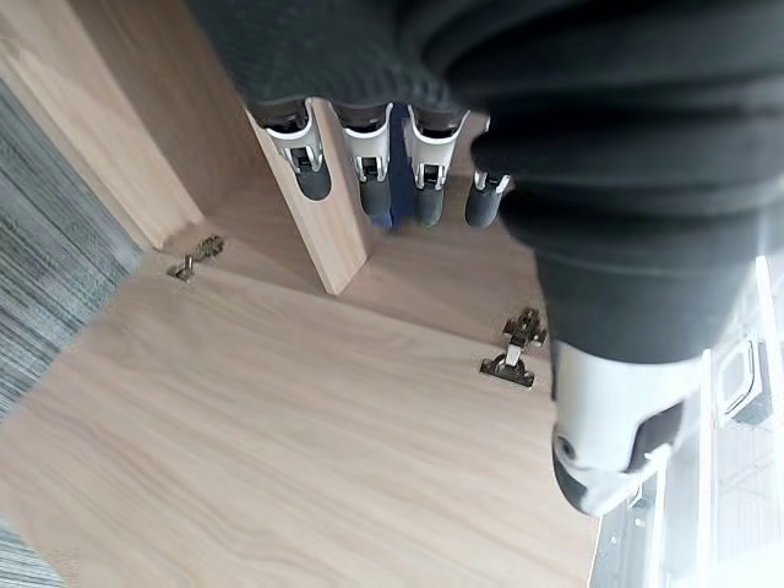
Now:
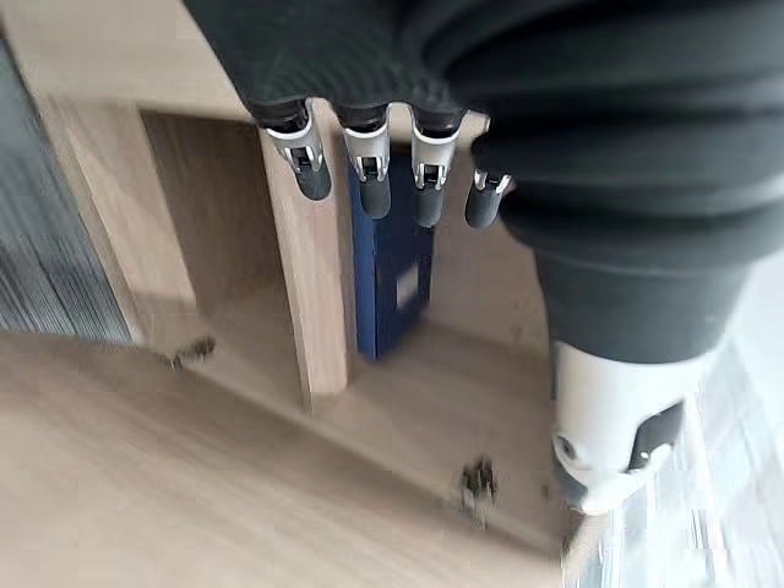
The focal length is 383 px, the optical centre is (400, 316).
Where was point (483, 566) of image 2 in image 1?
[534, 411]
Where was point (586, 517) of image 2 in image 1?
hidden
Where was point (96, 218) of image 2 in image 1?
[53, 123]
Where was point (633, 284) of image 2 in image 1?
on the gripper
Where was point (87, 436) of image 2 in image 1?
[127, 351]
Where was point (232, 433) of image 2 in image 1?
[261, 326]
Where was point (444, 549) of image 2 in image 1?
[491, 401]
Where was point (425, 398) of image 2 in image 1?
[454, 260]
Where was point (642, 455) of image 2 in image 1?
on the gripper
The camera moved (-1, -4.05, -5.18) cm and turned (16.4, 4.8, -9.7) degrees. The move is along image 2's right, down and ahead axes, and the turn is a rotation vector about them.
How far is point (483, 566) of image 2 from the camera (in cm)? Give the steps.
Same point in image 1: (534, 411)
Lens distortion: small
With the camera's turn undone = (534, 411) rotated by (-16.4, -4.8, 9.7) degrees = (484, 557)
Shift in y = 557 − 566 = -9 px, too small to triangulate
Depth ≈ 41.1 cm
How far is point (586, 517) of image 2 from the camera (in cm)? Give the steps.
Same point in image 1: hidden, so can't triangulate
Depth ≈ 41.6 cm
